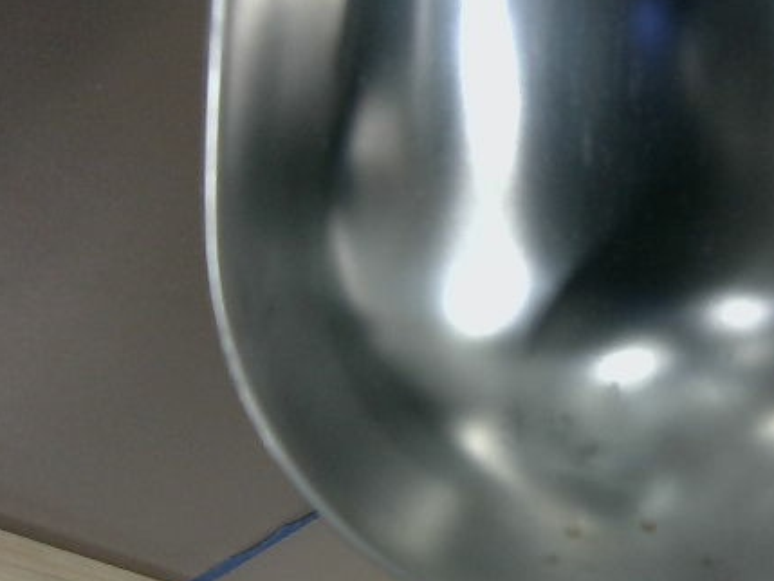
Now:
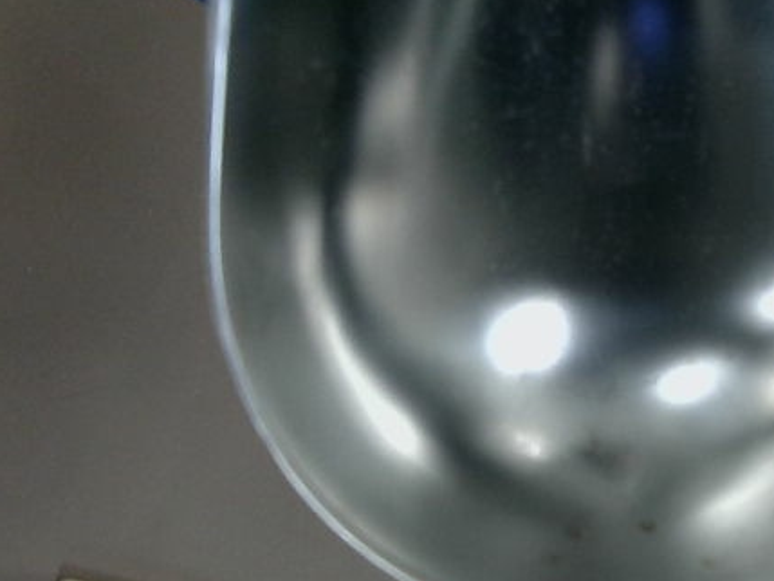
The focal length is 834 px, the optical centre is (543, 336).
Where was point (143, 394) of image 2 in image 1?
[12, 296]
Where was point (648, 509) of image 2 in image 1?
moved
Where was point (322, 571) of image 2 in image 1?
[174, 510]
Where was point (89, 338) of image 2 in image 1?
out of view
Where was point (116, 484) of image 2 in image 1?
out of view
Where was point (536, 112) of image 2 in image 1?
moved
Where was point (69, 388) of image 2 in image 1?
out of view
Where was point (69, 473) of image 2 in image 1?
out of view
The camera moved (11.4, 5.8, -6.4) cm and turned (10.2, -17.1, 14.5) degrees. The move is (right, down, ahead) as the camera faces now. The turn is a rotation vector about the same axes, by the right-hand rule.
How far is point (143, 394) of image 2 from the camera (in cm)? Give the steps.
Match in image 1: (12, 296)
Lens distortion: small
Corrected for the turn = (12, 296) rotated by (-10.2, 17.1, -14.5) degrees = (329, 531)
Parallax in x = 329 - 143 = 186 px
Pixels from centre = 329 - 543 = -214 px
Depth = (focal length · move right - pixels from centre · move ahead) / parallax = (834 · 11.4 - (-214) · (-6.4)) / 186 = (9507.6 - 1369.6) / 186 = 8138 / 186 = 43.8 cm
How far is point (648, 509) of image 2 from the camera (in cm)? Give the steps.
Match in image 1: it moved, so can't triangulate
Estimated depth ≈ 13.0 cm
